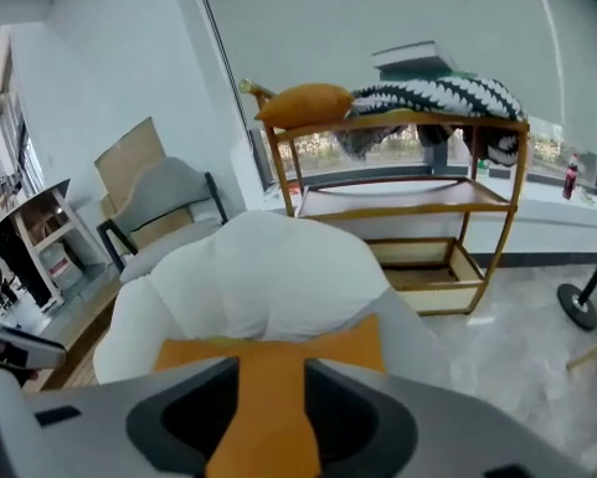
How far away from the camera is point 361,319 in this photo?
1.137 feet

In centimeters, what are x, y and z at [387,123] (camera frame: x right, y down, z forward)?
(18.9, -24.1, 36.1)

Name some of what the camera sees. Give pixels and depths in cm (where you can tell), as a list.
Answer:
- wooden shelf rack [399,186]: 67.7 cm
- cushion [261,459]

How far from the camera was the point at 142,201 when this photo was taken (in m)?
0.720

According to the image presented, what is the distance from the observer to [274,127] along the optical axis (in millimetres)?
397

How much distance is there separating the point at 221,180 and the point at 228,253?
1.512ft

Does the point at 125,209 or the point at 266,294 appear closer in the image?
the point at 266,294

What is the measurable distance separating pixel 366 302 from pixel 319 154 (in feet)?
2.784

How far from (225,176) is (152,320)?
0.648 meters

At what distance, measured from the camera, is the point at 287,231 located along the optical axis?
0.464 meters

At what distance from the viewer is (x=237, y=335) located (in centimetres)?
48.9

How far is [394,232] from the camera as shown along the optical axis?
804 mm

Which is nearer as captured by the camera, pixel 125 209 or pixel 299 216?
pixel 299 216

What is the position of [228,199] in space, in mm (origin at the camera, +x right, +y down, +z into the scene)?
(-317, -192, 839)

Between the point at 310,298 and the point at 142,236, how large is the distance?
122.2 centimetres

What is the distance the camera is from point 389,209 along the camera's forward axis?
1.521 ft

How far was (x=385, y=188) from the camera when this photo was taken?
2.254ft

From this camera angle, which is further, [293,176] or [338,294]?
[293,176]
